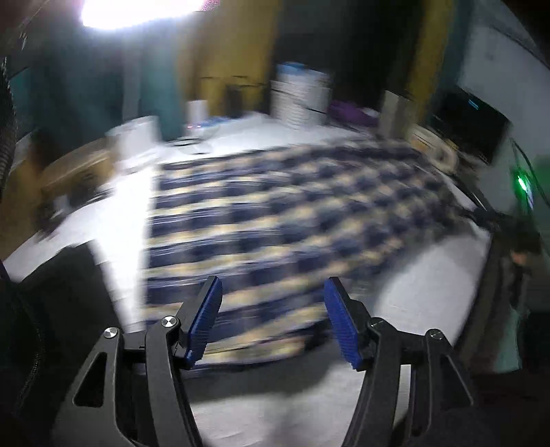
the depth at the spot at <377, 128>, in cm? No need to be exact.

41 centimeters from the camera.

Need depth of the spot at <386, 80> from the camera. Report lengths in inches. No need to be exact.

Roughly 20 inches from the viewpoint.

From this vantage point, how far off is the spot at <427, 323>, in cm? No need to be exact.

Approximately 16 centimeters.

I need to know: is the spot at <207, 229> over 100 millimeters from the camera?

Yep

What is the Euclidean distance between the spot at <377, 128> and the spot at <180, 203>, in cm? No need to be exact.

Roughly 45 centimeters in a straight line.

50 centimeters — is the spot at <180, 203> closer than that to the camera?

Yep

